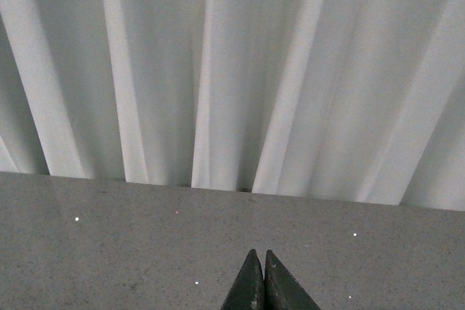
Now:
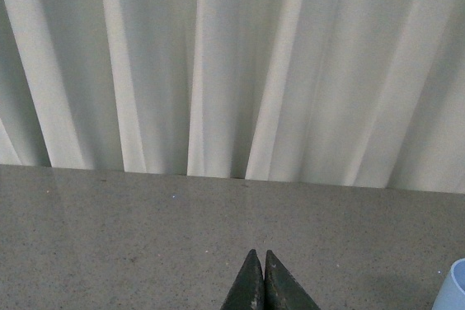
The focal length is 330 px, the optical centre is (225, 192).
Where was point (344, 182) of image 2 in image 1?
[356, 198]
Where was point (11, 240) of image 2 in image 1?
[6, 260]
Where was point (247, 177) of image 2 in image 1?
[254, 191]
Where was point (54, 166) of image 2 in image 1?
[52, 174]
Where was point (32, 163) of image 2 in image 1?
[30, 171]
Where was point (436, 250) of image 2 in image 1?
[455, 279]
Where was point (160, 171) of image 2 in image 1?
[163, 182]
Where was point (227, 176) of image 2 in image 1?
[233, 188]
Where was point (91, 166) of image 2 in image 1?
[90, 176]
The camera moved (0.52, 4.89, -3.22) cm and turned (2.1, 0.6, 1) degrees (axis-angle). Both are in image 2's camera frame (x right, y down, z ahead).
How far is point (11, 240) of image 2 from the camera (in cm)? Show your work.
Same point in image 1: (6, 260)
Lens distortion: small
Without the rotation = (6, 260) rotated by (-2.1, -0.6, -1) degrees = (0, 277)
Shift in y = 277 - 240 = 37 px
Pixels from centre = 277 - 192 = 85 px
Depth = (focal length × move down - pixels from centre × move ahead) / shift = (330 × 4.89 - 85 × (-3.22)) / 37 = (1613.7 - (-273.7)) / 37 = 1887.4 / 37 = 51.0 cm
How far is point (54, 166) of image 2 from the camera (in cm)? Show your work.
Same point in image 1: (52, 174)
Lens distortion: small
Without the rotation = (52, 174) rotated by (-2.1, -0.6, -1) degrees = (48, 189)
Shift in y = 189 - 166 = 23 px
Pixels from centre = 189 - 192 = -3 px
Depth = (focal length × move down - pixels from centre × move ahead) / shift = (330 × 4.89 - (-3) × (-3.22)) / 23 = (1613.7 - 9.66) / 23 = 1604.04 / 23 = 69.7 cm
